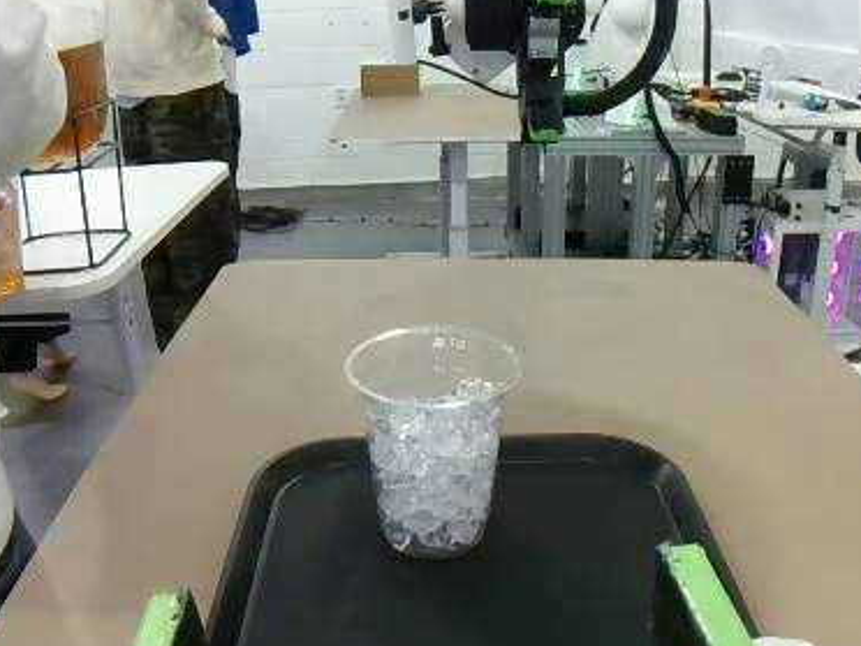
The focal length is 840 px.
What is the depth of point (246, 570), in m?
0.434
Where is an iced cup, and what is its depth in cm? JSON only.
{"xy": [433, 438], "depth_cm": 40.4}
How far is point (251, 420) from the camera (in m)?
0.593
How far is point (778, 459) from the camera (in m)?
0.532
